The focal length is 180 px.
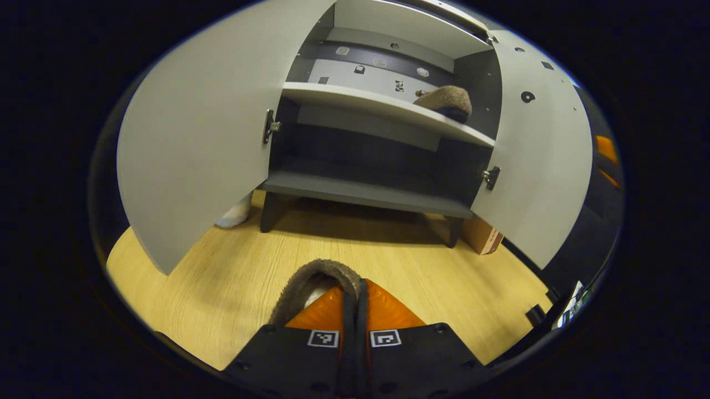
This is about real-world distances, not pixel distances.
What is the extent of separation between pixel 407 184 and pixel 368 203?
0.629 ft

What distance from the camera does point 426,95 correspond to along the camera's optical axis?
305mm

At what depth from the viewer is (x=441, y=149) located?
53.6cm

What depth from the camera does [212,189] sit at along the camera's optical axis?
0.138m

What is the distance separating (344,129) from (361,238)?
37.2 centimetres

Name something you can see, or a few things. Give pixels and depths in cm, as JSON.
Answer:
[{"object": "wooden floor", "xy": [221, 277], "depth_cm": 20.4}]

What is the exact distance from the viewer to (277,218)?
1.310ft

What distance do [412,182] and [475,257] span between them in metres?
0.318

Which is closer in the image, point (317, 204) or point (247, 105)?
point (247, 105)

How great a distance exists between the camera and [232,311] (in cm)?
15.9

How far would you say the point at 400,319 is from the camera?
76 mm

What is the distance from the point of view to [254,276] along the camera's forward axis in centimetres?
23.3

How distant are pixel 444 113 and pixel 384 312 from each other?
35.8cm

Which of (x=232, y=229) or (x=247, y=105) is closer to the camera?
(x=247, y=105)

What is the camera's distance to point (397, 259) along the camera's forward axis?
14.03 inches

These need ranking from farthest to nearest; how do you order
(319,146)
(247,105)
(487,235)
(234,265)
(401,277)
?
(319,146) → (487,235) → (401,277) → (234,265) → (247,105)

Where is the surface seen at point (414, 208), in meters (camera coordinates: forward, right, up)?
(0.325, 0.115, -0.014)

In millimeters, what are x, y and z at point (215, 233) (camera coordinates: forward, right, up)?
(286, -295, -76)
